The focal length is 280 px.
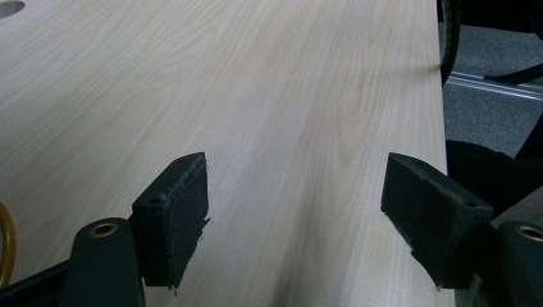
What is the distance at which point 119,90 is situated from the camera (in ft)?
0.823

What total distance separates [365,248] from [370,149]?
0.252 ft

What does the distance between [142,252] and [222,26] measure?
297 millimetres

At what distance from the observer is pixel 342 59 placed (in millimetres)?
276

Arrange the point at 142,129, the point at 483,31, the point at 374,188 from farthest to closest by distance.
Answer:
the point at 483,31
the point at 142,129
the point at 374,188

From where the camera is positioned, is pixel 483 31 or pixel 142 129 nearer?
pixel 142 129

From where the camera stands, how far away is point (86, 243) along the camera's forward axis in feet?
0.205

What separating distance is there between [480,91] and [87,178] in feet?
4.890

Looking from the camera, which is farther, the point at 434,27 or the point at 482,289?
the point at 434,27

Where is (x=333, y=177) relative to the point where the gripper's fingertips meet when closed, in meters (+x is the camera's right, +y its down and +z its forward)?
(0.034, 0.009, 0.082)

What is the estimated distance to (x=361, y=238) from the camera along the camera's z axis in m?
0.169

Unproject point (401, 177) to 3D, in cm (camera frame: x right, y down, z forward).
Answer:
(4.4, 0.8, 9.3)

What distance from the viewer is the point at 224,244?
6.61 inches

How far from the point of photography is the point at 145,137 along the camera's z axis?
218mm

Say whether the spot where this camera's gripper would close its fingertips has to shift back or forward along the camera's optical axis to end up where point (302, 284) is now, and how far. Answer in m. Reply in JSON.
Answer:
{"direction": "forward", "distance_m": 0.041}

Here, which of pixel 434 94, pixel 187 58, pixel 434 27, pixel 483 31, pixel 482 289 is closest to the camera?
pixel 482 289

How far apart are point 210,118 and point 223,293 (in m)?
0.134

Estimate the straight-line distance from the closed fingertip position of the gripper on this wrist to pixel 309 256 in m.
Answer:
0.074

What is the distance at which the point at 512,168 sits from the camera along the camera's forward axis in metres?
0.284

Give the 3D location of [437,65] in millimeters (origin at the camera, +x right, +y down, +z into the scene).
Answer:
(161, -86, 269)

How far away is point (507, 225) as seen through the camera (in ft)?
0.218

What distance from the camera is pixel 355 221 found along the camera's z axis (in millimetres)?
176

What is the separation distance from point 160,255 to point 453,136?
4.104 feet

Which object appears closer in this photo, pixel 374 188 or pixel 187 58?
pixel 374 188

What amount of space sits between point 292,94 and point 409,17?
19.3cm

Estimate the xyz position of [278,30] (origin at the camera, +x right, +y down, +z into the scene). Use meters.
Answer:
(0.008, -0.138, 0.308)

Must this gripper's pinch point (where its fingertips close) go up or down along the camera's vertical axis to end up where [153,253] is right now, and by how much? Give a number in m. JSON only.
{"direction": "down", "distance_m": 0.019}
